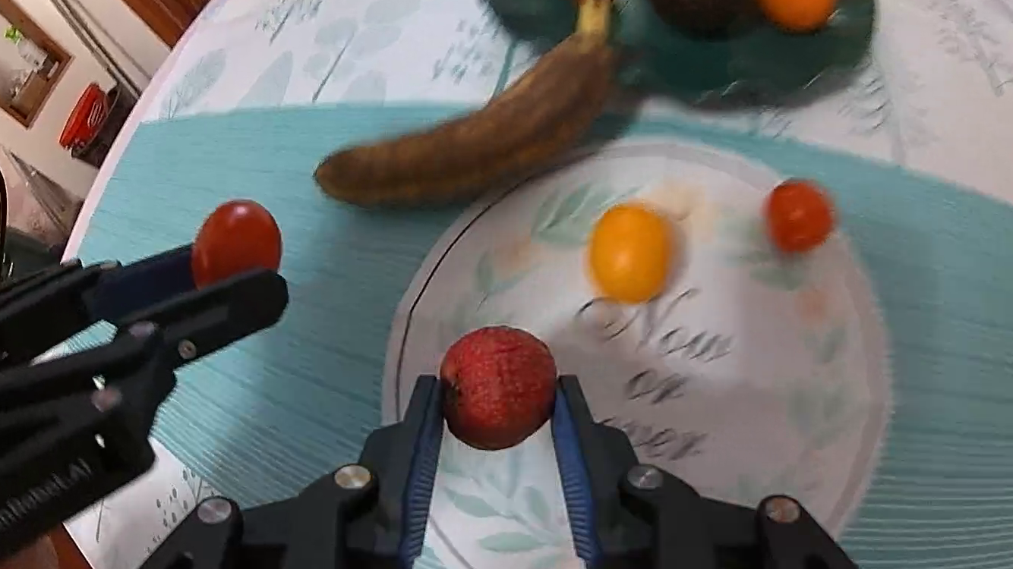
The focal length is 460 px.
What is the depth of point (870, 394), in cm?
12.9
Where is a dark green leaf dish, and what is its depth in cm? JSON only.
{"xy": [821, 48], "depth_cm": 17.1}
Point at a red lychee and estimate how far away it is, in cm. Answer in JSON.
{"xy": [498, 388], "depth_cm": 10.6}
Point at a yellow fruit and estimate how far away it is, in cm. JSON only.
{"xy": [627, 252], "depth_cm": 15.0}
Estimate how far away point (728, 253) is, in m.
0.166
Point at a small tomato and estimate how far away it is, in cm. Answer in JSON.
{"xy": [798, 217], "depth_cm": 14.2}
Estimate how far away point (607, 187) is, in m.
0.190
